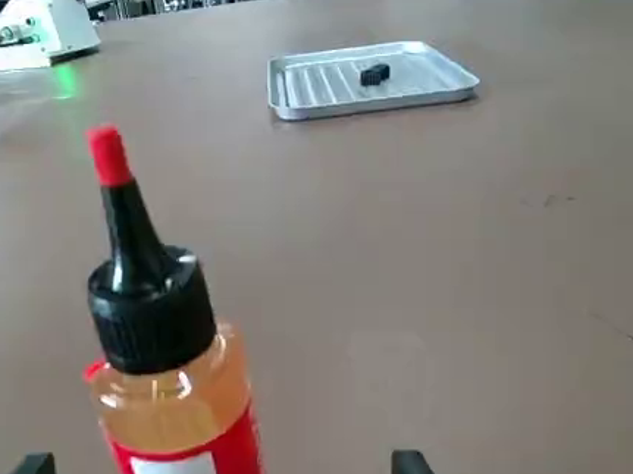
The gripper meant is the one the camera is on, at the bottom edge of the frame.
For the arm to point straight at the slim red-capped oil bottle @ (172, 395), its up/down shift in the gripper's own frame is 34 millimetres up.
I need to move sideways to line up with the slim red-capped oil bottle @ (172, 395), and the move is 8 millimetres left.
